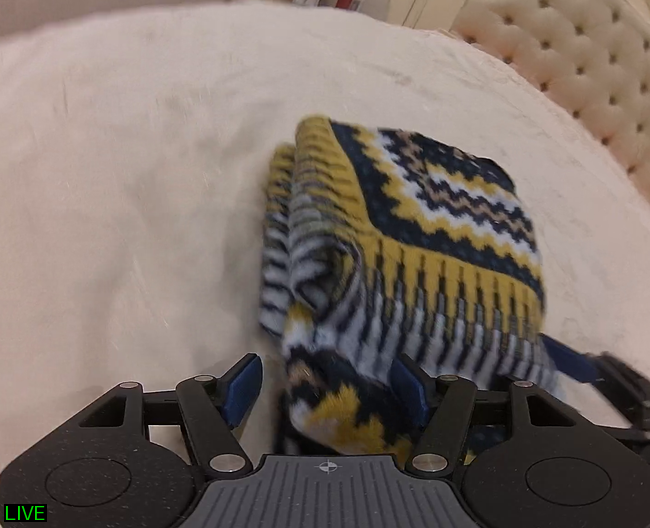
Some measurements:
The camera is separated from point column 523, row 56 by 92.0 centimetres.
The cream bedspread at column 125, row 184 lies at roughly 15.8 centimetres from the camera.
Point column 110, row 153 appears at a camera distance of 16.5 centimetres.
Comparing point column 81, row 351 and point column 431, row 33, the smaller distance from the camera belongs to point column 81, row 351.
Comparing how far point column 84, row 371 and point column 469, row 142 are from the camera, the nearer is point column 84, row 371.
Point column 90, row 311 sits 11.5 centimetres from the camera.
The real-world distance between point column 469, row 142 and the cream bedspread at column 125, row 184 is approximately 38.6 centimetres.
